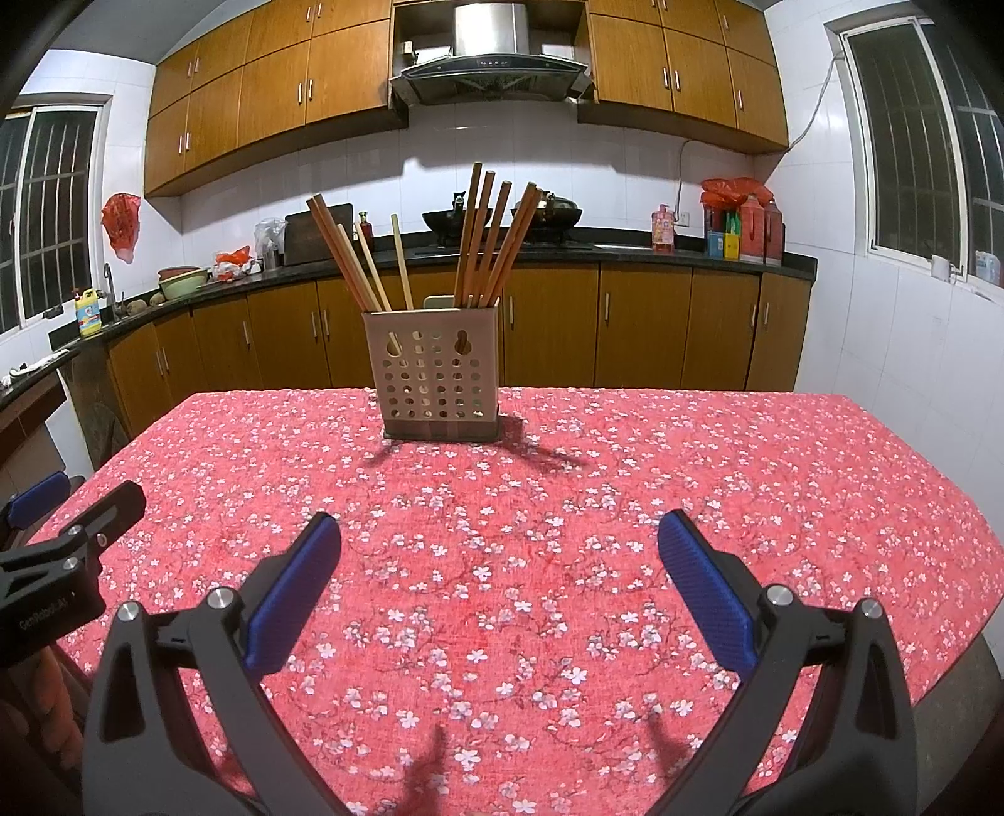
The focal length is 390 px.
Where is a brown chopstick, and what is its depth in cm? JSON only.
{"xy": [458, 299], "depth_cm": 34.5}
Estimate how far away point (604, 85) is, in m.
1.225
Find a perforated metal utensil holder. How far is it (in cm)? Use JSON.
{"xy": [433, 361], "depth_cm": 37.7}
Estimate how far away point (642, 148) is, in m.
1.649
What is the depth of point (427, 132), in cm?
161.5
